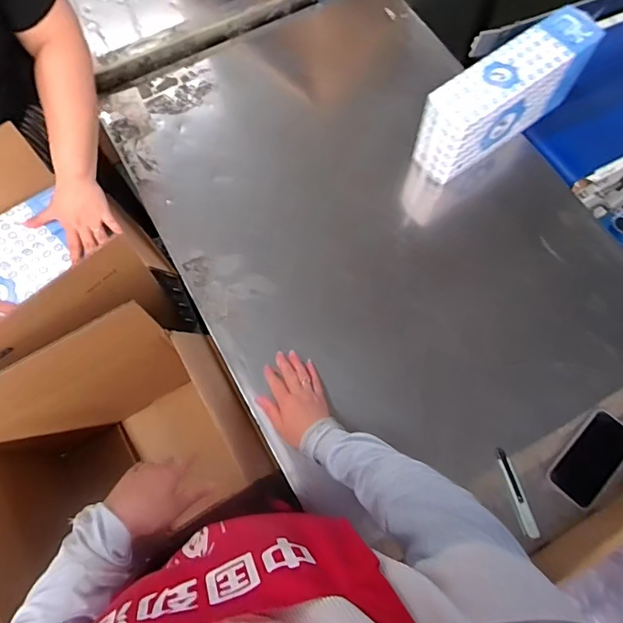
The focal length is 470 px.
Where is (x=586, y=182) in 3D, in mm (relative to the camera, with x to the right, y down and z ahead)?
(526, -247, 894)

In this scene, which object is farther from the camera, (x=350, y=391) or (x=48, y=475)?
(x=48, y=475)

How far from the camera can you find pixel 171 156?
0.920 m

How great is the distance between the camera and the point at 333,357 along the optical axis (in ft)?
2.758

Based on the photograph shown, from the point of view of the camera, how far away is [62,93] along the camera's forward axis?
0.737 m

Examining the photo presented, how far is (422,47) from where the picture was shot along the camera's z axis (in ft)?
3.396

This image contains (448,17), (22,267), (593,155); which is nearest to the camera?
(22,267)

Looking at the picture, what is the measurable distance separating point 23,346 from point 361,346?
1.716ft

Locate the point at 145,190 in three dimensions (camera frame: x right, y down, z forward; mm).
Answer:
(-320, -233, 902)

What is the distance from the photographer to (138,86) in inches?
38.58

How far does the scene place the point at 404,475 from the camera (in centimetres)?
53.7

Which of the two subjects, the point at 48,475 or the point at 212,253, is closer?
the point at 212,253

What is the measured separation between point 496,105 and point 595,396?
1.698 feet

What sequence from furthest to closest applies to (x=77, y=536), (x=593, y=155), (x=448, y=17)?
(x=448, y=17), (x=593, y=155), (x=77, y=536)

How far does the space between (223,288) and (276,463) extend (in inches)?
12.41

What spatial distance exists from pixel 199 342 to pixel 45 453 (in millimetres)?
456

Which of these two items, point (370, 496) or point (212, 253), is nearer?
point (370, 496)

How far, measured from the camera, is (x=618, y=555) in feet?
2.453

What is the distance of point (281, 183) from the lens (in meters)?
0.823

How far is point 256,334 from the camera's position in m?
0.809

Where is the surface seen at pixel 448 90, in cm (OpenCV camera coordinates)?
(22.7, -36.6, 77.6)

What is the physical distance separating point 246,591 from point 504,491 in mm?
558

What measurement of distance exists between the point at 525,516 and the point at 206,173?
810mm
